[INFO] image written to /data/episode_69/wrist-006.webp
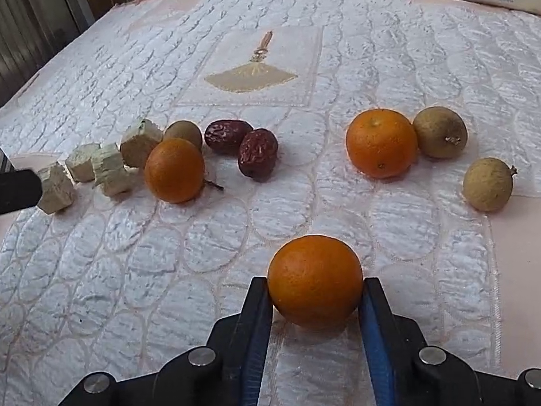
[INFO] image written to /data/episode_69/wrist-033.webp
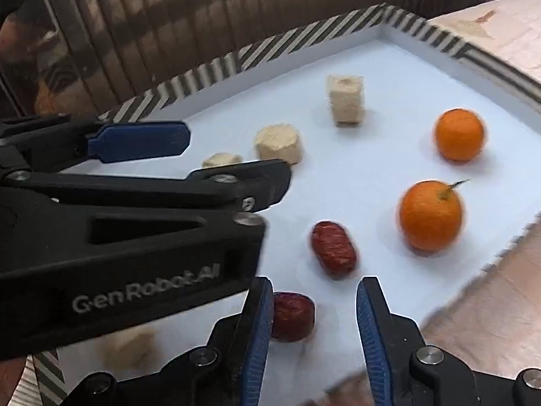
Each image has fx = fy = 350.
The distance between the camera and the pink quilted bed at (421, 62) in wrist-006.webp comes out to 9.4in.
